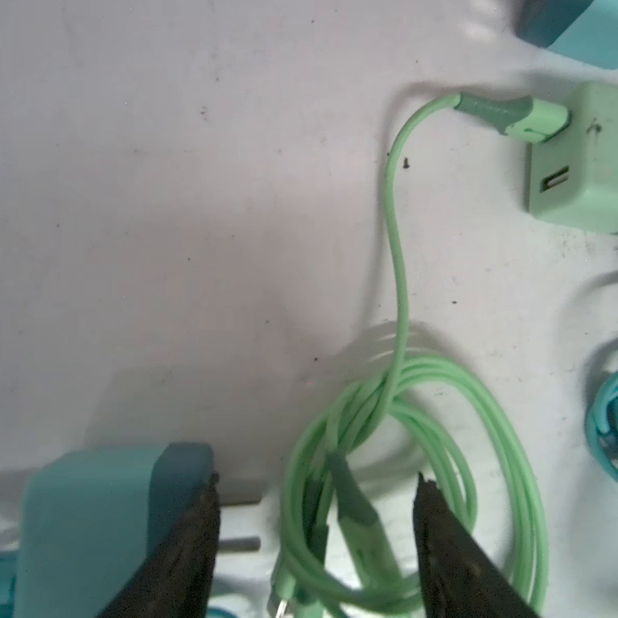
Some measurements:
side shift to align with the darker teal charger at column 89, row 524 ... 6 centimetres to the left
